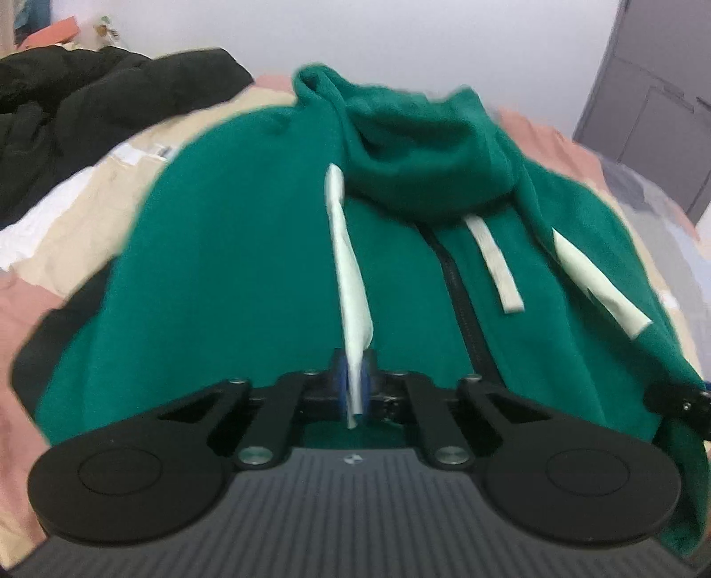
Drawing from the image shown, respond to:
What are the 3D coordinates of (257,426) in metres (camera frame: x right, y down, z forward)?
(-0.024, 0.034, 0.070)

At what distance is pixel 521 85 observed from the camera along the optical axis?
1252 millimetres

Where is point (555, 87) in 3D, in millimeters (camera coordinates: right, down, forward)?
(943, -942, 1204)

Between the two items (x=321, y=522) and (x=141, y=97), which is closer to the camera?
(x=321, y=522)

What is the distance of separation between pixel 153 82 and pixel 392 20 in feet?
4.065

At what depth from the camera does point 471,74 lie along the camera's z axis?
1.272 m

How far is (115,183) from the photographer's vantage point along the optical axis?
0.313 m

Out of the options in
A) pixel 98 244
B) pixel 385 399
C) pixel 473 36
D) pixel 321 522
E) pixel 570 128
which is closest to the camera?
pixel 321 522

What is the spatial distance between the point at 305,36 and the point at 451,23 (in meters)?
0.665

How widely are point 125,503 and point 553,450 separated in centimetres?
8.4

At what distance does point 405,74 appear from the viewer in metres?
1.328

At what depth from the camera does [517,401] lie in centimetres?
8.4

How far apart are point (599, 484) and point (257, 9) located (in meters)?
1.754

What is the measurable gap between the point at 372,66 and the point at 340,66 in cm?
15.2

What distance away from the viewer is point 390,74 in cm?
133.4

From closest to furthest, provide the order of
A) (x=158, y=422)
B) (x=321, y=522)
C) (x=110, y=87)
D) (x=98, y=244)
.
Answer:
1. (x=321, y=522)
2. (x=158, y=422)
3. (x=98, y=244)
4. (x=110, y=87)

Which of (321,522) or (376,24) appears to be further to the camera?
(376,24)

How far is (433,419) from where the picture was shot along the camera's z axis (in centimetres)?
7.4

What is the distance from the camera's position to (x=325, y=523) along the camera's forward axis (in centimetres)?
4.3

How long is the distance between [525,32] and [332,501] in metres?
1.707

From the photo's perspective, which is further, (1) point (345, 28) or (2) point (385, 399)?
(1) point (345, 28)

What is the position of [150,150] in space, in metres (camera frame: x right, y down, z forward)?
(-0.285, -0.178, 0.357)

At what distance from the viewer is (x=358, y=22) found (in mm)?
1150
